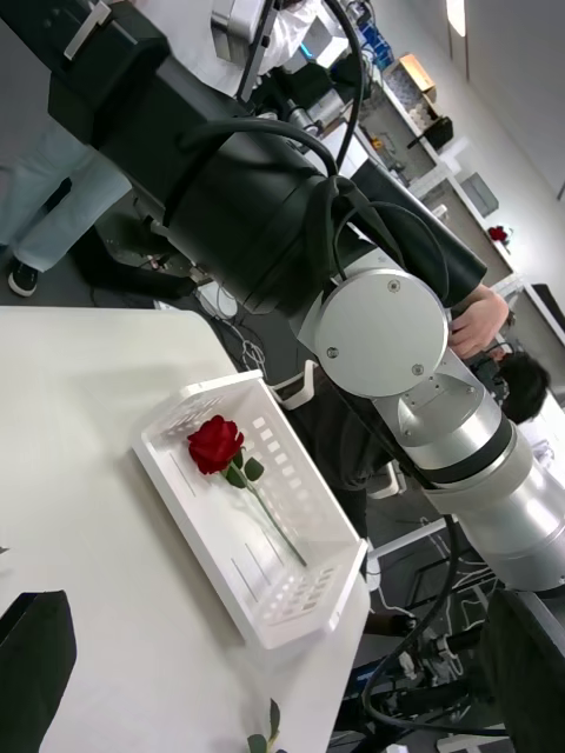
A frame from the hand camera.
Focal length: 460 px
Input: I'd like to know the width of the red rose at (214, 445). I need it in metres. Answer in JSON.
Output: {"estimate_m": 0.083}
